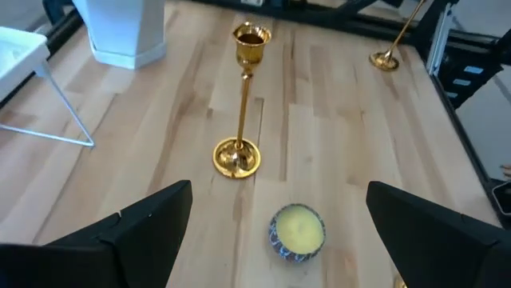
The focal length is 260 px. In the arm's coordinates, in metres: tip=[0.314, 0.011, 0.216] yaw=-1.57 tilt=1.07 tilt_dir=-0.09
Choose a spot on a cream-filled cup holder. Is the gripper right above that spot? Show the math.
Cream-filled cup holder: pixel (298, 231)
Spot straight below the gripper: below the image
Gap right in the image ≈ 0.062 m
Gap up in the image ≈ 0.061 m
Image right, in the arm's axes = (cos(yaw), sin(yaw)) = (cos(-1.57), sin(-1.57)) = (0.001, -1.000)
Image up, in the arm's axes = (-sin(yaw), cos(yaw)) = (1.000, 0.001)
Move = gap right × image right + gap up × image up = 0.062 × (0.001, -1.000) + 0.061 × (1.000, 0.001) = (0.061, -0.062) m
Target = tip + move = (0.314, 0.011) + (0.061, -0.062) = (0.375, -0.051) m
Distance to move = √(0.061² + (-0.062)²) = 0.087 m
Lined up (within 0.02 m)? 0.087 ≥ 0.02, so no
